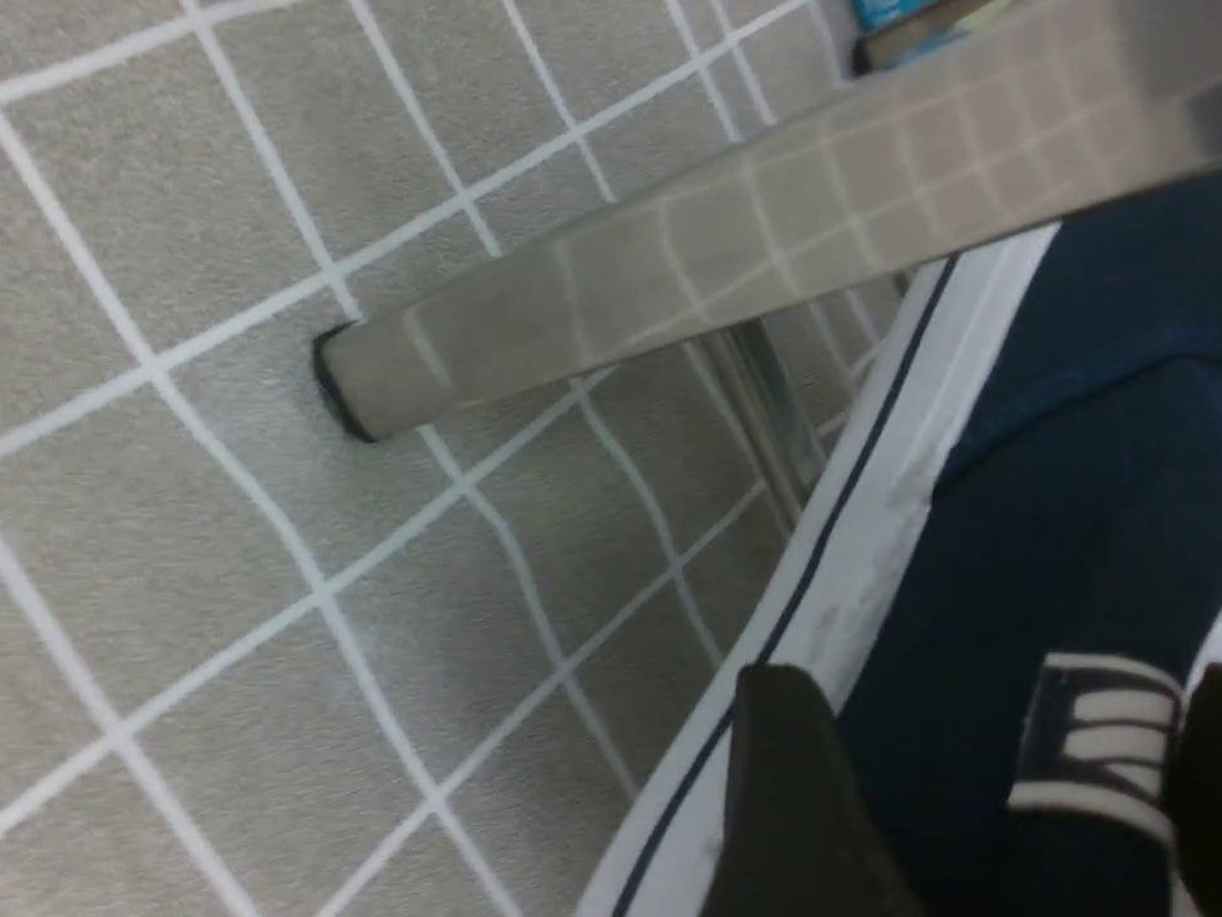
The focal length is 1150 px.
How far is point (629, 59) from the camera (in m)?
0.279
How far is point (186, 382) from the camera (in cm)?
19.5
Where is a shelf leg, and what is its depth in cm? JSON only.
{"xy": [705, 255], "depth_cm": 13.9}
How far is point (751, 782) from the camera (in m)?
0.095
